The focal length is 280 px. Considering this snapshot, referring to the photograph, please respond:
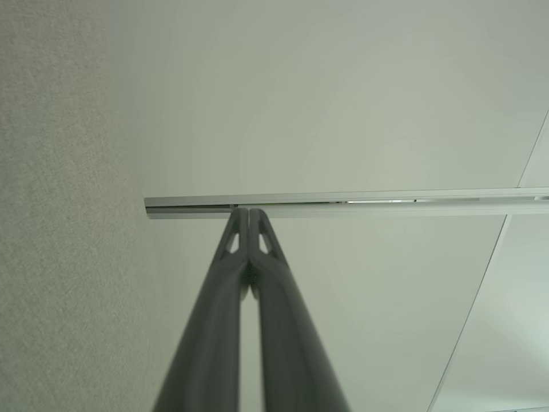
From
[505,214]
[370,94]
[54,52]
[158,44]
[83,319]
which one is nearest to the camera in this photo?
[54,52]

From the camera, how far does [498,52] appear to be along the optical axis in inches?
25.64

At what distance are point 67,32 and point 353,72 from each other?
1.870 feet

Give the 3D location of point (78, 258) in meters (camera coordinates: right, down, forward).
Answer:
(-0.174, 0.047, 0.236)

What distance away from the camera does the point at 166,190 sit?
0.72 metres

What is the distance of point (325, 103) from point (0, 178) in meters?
0.62

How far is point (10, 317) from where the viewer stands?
0.534 ft

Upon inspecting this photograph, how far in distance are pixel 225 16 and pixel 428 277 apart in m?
0.93

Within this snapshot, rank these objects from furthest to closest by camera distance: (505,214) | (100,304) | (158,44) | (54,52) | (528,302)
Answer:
(528,302) > (505,214) > (158,44) > (100,304) > (54,52)

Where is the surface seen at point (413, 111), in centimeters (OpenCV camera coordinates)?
(33.7, -23.0, 69.3)

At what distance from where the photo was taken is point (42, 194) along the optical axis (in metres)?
0.19

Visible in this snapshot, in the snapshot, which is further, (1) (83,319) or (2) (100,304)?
(2) (100,304)

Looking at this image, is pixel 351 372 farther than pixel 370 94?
Yes

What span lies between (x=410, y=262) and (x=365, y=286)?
155 mm

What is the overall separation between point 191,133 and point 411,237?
0.69 m

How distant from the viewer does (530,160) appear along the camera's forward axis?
774 millimetres

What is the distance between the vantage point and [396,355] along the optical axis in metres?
1.06

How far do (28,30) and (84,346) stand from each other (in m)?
0.26

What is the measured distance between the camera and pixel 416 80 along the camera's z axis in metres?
0.66

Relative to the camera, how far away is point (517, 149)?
29.98 inches

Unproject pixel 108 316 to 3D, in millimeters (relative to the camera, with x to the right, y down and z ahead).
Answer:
(-173, 115, 281)

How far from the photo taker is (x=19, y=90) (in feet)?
0.57
